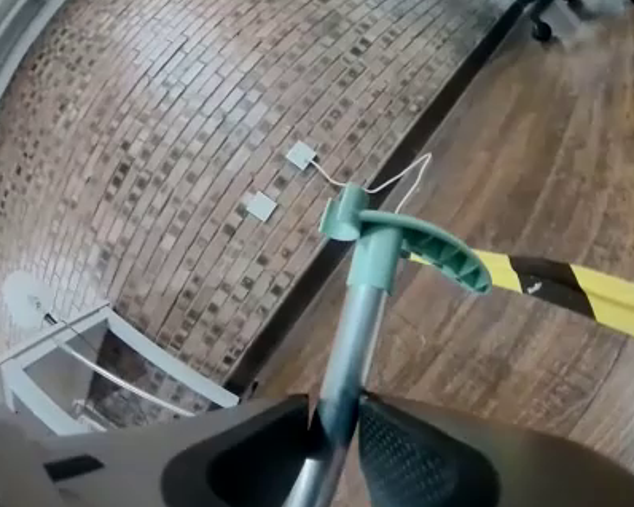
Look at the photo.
> Find the real distance, not the image one, between the point at (121, 321) and the point at (152, 91). No need to be exact.
0.97m
> distance from the point at (129, 198) to the point at (182, 96)? No need to be exact.
0.47m
> Which is farther out, the point at (121, 321) or the point at (394, 321)?
the point at (121, 321)
> What's the depth to the point at (153, 193)? No need to be exact.
0.87m
> Please identify which of the point at (488, 412) and the point at (129, 198) is nearest the camera.
the point at (488, 412)
> How far are the point at (153, 193) and the point at (488, 412) from each other? No need to be exact.
1.15m
